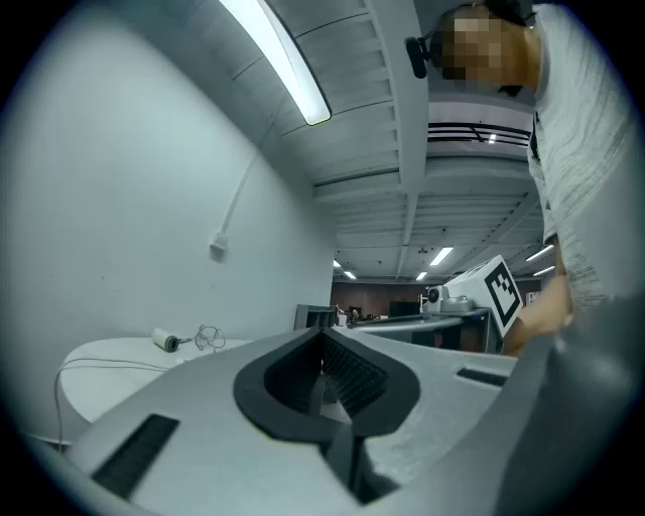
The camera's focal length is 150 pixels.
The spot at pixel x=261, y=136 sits 106.5 centimetres from the camera.
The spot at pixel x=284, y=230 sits 140.8 centimetres from the camera.
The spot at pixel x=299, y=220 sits 165.7 centimetres from the camera.
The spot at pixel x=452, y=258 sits 337.8 centimetres from the camera.
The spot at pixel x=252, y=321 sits 101.4 centimetres from the camera.
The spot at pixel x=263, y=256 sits 115.3 centimetres from the camera.
